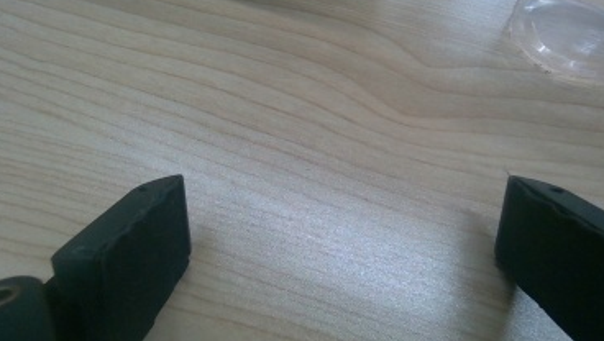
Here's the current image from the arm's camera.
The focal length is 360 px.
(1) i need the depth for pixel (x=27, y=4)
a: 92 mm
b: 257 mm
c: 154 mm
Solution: c
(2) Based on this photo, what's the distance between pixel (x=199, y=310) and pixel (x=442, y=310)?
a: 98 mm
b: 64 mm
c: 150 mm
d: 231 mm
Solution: b
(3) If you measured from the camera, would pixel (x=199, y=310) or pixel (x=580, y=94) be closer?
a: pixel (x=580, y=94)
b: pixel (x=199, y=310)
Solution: b
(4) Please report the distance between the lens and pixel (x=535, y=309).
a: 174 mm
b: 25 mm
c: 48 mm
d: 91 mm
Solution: d
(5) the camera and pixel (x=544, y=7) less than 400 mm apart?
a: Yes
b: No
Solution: a
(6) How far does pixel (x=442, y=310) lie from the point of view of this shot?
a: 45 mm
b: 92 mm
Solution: b
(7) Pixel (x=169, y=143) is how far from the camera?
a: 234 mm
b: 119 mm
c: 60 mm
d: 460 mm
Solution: b
